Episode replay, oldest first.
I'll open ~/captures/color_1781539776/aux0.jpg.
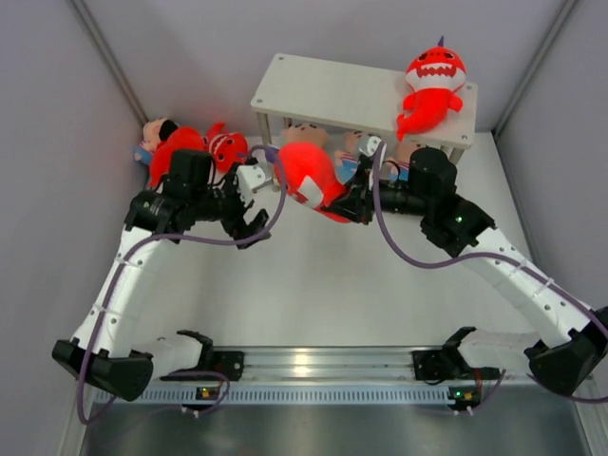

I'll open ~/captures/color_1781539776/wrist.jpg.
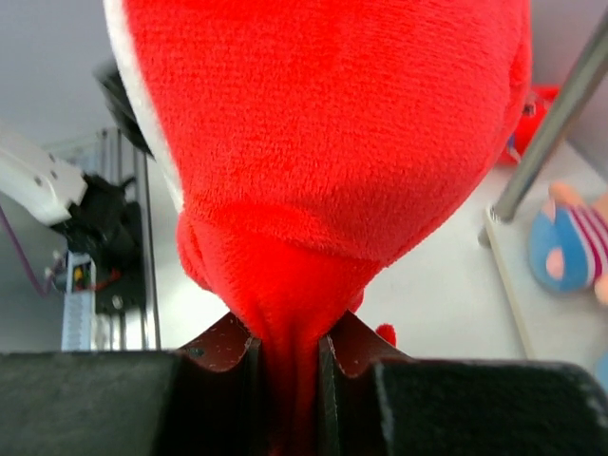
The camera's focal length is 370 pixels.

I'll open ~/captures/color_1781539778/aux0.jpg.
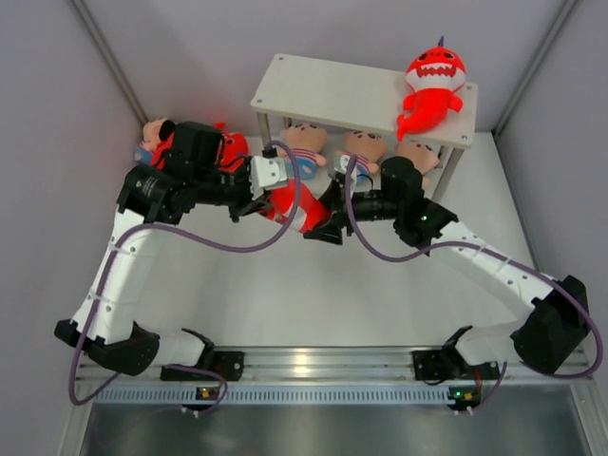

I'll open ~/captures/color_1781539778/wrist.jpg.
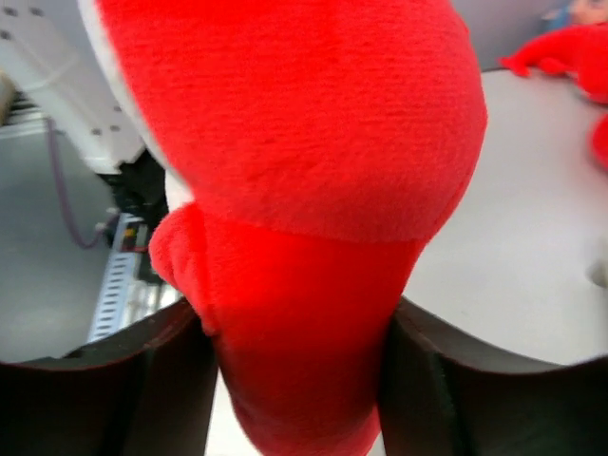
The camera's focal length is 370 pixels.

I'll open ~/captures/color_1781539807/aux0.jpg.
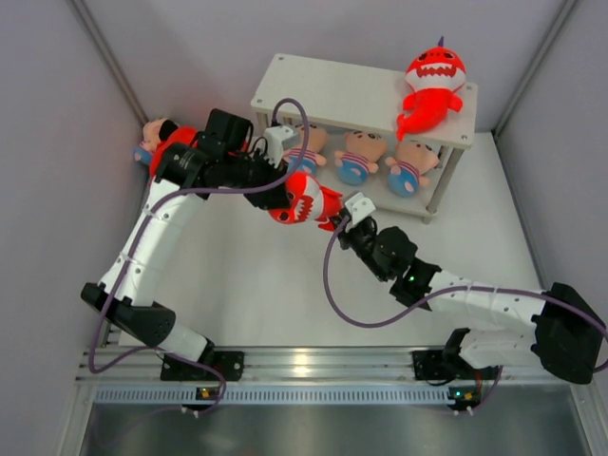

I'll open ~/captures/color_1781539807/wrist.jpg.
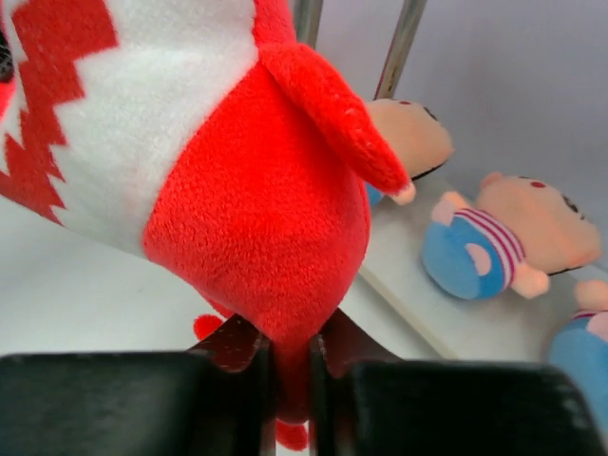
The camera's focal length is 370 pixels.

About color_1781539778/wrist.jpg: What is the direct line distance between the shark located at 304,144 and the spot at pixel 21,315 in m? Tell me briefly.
Straight line: 0.593 m.
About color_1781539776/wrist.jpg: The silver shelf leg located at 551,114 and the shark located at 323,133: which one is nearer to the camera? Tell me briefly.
That would be the shark.
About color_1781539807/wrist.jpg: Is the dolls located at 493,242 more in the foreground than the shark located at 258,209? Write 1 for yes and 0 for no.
0
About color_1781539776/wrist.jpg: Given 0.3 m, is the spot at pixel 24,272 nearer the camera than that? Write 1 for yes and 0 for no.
0
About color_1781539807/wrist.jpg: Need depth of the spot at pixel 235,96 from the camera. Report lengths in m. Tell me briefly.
I'd say 0.082 m.
